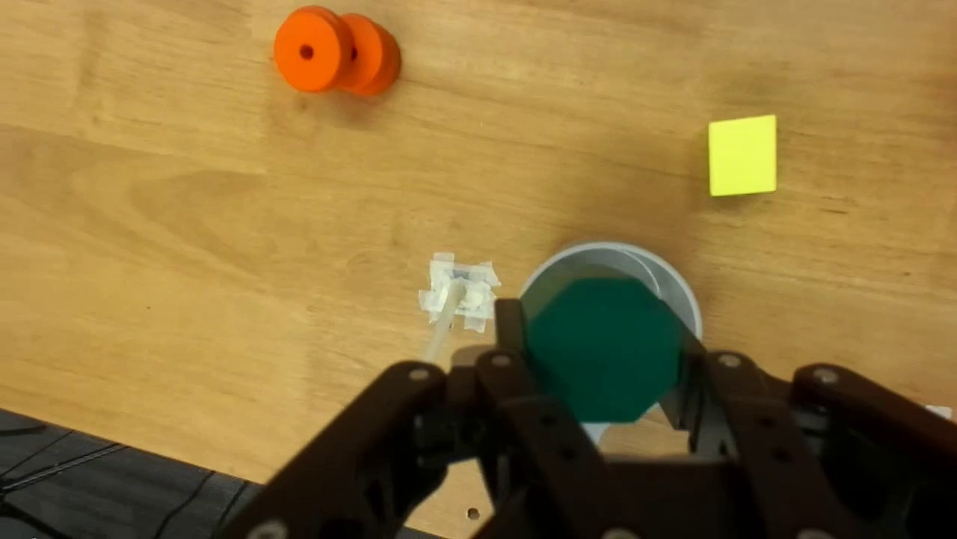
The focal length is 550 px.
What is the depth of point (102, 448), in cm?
122.9
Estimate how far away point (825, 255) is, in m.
0.279
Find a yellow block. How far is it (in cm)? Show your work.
Pixel: (742, 139)
Opposite edges: (742, 118), (743, 193)
Size in pixels = sqrt((743 - 742)^2 + (193 - 118)^2) = 75 px
True size ≈ 3.4 cm
Depth = focal length * true size / size in pixels = 550 * 3.4 / 75 = 24.9 cm
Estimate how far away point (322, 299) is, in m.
0.342
